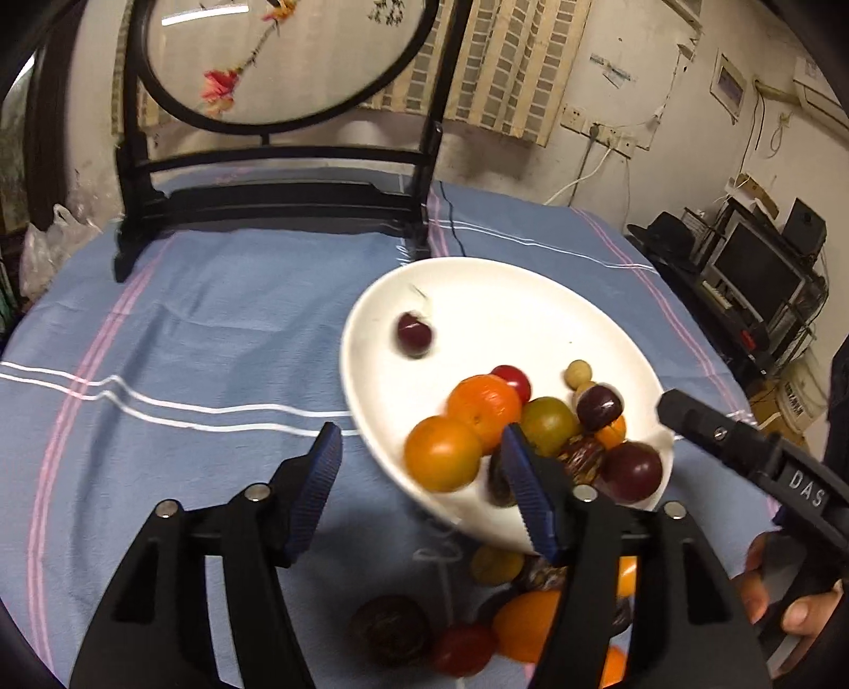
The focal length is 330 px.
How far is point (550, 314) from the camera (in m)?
0.29
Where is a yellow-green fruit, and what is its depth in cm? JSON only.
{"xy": [549, 424], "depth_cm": 16.8}
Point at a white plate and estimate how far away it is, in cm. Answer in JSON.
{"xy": [478, 297], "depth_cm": 28.8}
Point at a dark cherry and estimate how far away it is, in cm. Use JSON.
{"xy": [414, 334], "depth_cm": 22.0}
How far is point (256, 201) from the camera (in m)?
0.29
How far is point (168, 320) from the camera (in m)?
0.21
